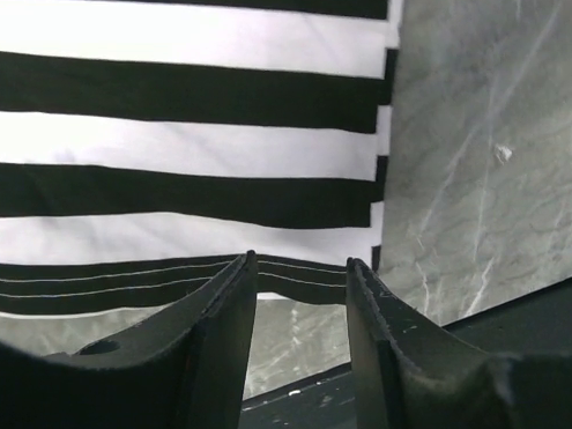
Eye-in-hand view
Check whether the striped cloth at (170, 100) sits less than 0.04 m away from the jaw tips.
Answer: No.
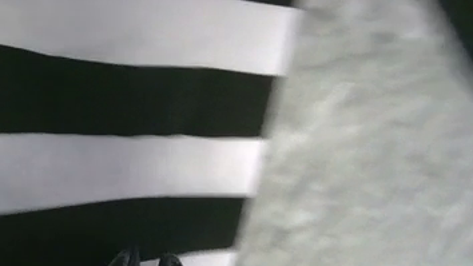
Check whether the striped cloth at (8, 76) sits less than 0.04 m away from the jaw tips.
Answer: No.
